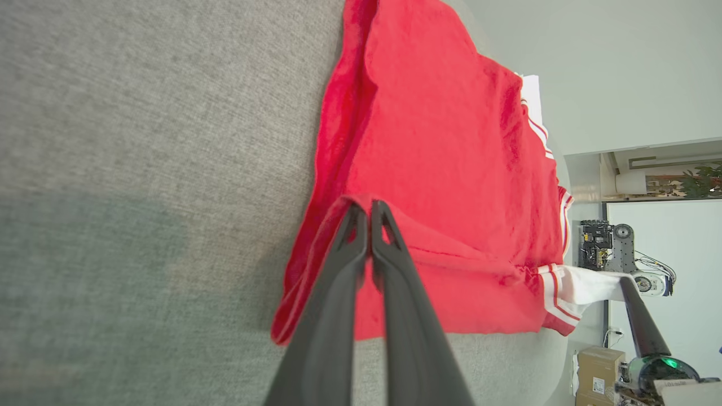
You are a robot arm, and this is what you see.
**Question:** Distance of pixel (416, 23) from camera < 36 cm? True or false?
**Answer:** true

**Question:** From this vantage point, how far off is pixel (584, 260)? Tell me briefly.
**Answer:** Estimated at 219.1 cm.

**Question:** Depth estimate for pixel (455, 163), please. Answer in a sentence.
**Answer:** It's about 21.6 cm away.

**Question:** what is distance of pixel (558, 97) to the camera
Answer in a sentence.
**Answer:** The depth is 78.0 cm.

